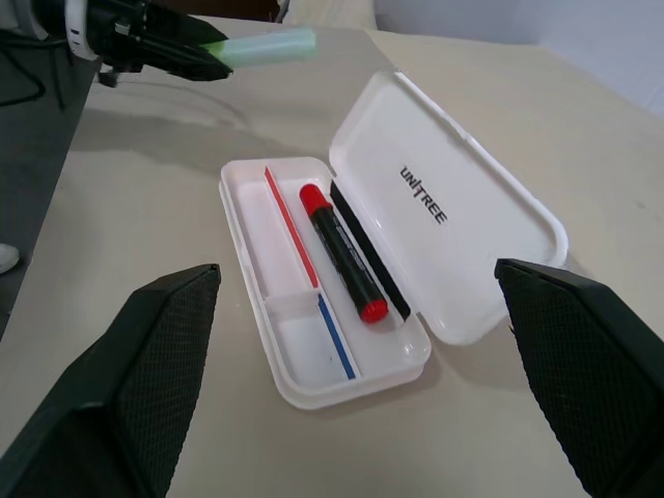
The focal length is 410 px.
point (414, 360) depth estimate - 23.0cm
depth at point (409, 268) - 26.3cm
point (251, 146) depth from viewpoint - 36.2cm
